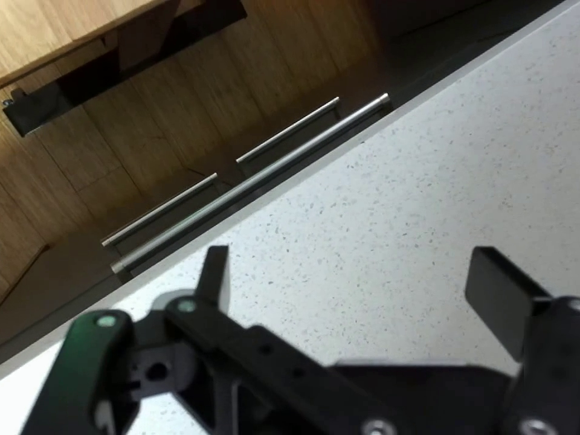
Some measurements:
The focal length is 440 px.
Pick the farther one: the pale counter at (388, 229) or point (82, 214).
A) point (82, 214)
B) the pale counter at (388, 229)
A) point (82, 214)
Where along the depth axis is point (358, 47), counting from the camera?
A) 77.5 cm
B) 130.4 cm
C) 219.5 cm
B) 130.4 cm
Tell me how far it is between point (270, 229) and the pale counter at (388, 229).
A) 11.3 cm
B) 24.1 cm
A) 11.3 cm
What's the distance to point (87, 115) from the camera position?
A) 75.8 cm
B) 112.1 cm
B) 112.1 cm
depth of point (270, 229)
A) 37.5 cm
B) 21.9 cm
A) 37.5 cm
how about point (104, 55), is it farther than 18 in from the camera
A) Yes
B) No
A) Yes
